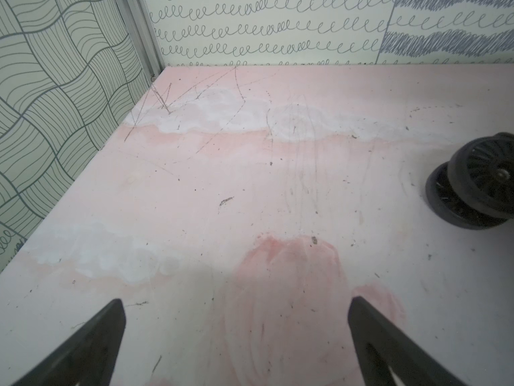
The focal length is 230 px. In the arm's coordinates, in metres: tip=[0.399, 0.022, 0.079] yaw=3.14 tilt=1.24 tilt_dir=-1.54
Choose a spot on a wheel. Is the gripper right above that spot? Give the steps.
Wheel: at (448, 205)
Going straight down, the gripper lands at: (248, 343)
Error right in the image ≈ 0.153 m
Error up in the image ≈ 0.075 m
Image right, in the arm's axes = (cos(yaw), sin(yaw)) = (cos(3.14), sin(3.14)) = (-1.000, 0.002)
Image up, in the arm's axes = (-sin(yaw), cos(yaw)) = (-0.002, -1.000)
Move = error right × image right + error up × image up = 0.153 × (-1.000, 0.002) + 0.075 × (-0.002, -1.000) = (-0.153, -0.075) m
Target = tip + move = (0.399, 0.022) + (-0.153, -0.075) = (0.246, -0.053) m
Length of the move = √((-0.153)² + (-0.075)²) = 0.170 m
Lined up (within 0.02 m)? 0.170 ≥ 0.02, so no
